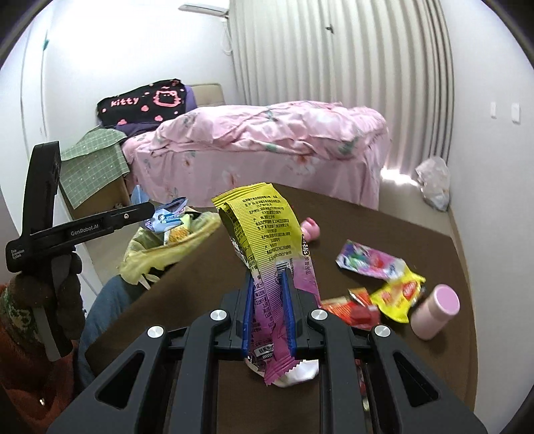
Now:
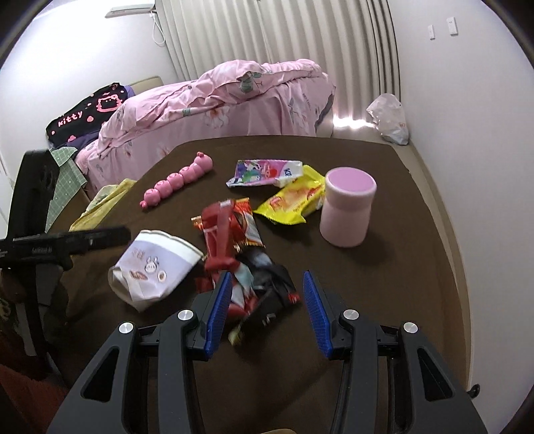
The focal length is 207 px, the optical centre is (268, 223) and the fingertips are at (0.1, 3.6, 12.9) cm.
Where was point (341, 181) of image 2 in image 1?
[443, 300]
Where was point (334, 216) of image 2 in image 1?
[429, 321]
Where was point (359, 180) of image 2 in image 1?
[452, 301]
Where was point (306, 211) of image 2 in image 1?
[406, 310]
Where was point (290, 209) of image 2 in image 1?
[394, 304]
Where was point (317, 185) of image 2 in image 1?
[407, 280]
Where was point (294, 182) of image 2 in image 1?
[398, 280]
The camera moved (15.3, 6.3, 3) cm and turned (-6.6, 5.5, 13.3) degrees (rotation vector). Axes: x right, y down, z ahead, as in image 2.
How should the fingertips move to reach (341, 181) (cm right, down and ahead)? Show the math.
Same point in image 1: (443, 300)
Lens distortion: too large to triangulate
Estimated depth ≈ 17.6 cm
Right of the camera ≈ 6.7 cm
Down from the camera ≈ -3.9 cm
From the fingertips = (right, down, depth) - fingertips = (6.7, -3.9, 17.6) - (0.1, 3.6, 12.9) = (6.6, -7.5, 4.7) cm
Between the fingers? no
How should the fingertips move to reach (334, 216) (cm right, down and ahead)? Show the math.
Same point in image 1: (429, 321)
Lens distortion: too large to triangulate
Estimated depth ≈ 18.6 cm
Right of the camera ≈ 6.2 cm
Down from the camera ≈ -0.7 cm
From the fingertips = (right, down, depth) - fingertips = (6.2, -0.7, 18.6) - (0.1, 3.6, 12.9) = (6.1, -4.3, 5.7) cm
Between the fingers? no
